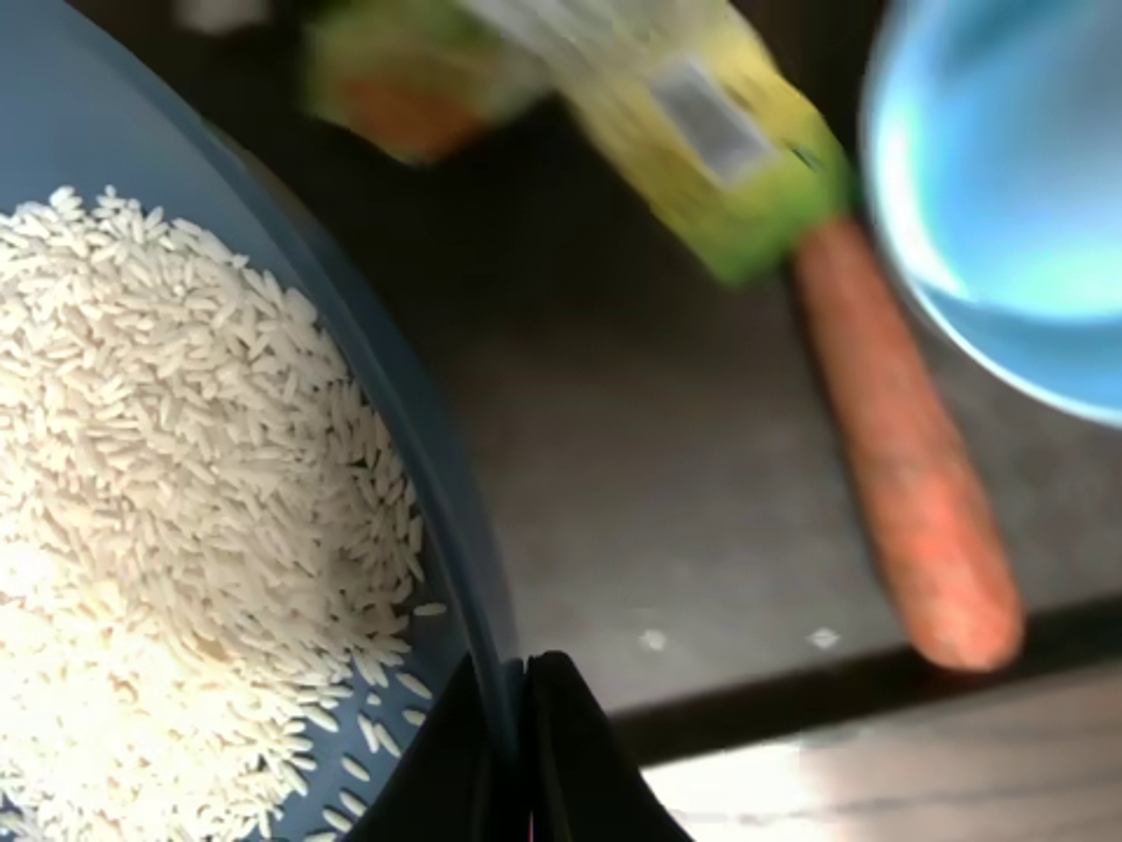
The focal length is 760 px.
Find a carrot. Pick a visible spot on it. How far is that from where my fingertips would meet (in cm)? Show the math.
Where the fingertips would meet: at (498, 692), depth ≈ 9.5 cm
Carrot: at (929, 515), depth ≈ 18.2 cm
Ahead = object depth - fingertip depth = 18.2 - 9.5 = 8.7 cm
Right of the fingertips ≈ 10.3 cm
Down from the fingertips ≈ -1.1 cm
Distance = sqrt(ahead^2 + right^2 + down^2) = sqrt(8.7^2 + 10.3^2 + (-1.1)^2) = 13.5 cm
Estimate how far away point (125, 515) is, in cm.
13.0
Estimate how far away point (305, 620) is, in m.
0.127
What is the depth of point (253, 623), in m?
0.129
